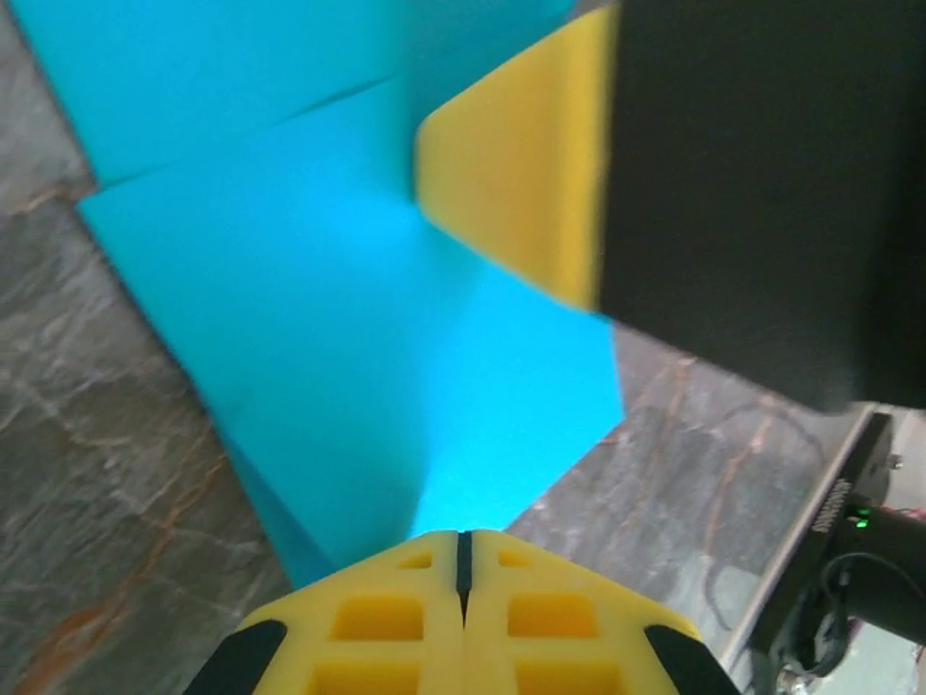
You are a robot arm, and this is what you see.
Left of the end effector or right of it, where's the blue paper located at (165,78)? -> left
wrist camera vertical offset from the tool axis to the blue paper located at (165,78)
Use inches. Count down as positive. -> -2.8
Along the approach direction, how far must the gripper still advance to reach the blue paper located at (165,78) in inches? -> 0.3
